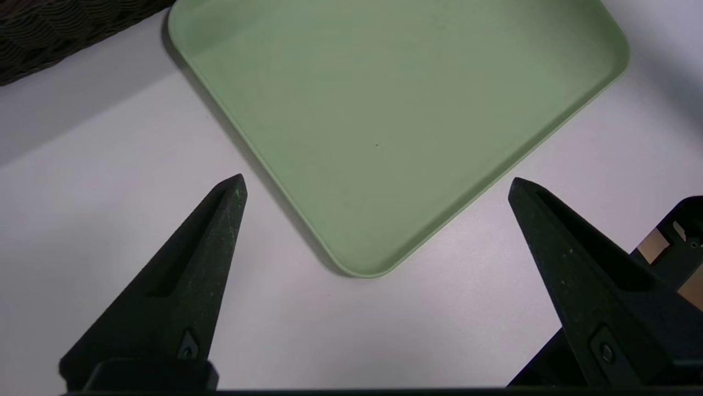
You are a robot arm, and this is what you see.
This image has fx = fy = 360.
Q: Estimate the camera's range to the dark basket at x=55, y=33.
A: 231 millimetres
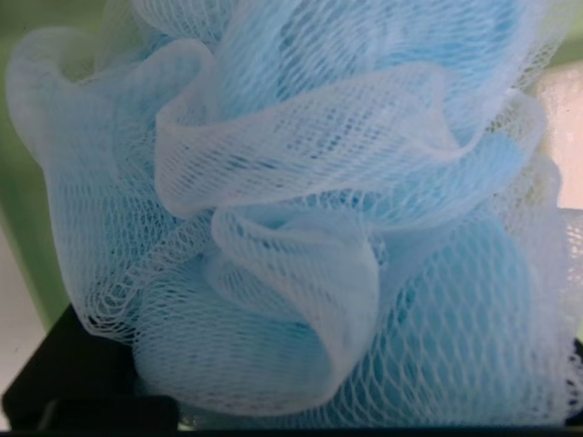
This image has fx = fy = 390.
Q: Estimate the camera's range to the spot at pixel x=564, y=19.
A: 161 millimetres
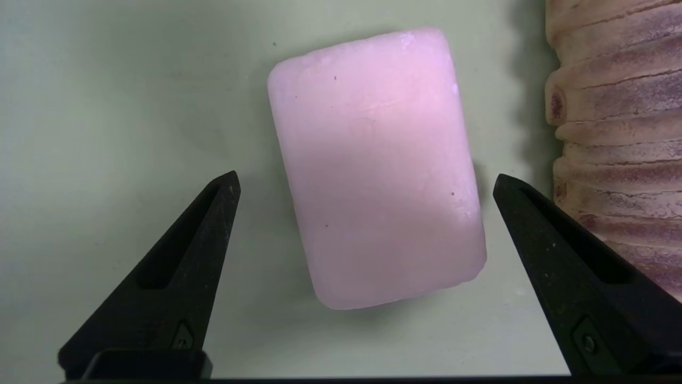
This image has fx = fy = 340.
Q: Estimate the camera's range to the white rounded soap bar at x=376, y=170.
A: 107 millimetres
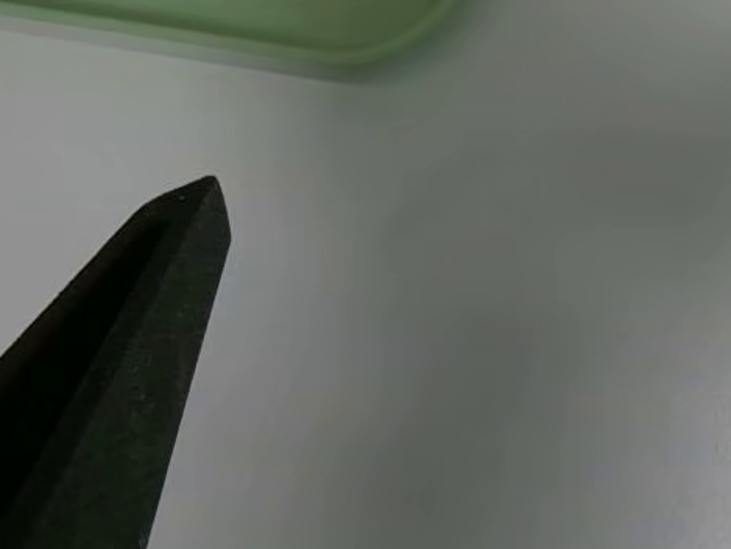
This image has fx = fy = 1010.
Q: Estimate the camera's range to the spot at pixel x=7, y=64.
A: 287 millimetres
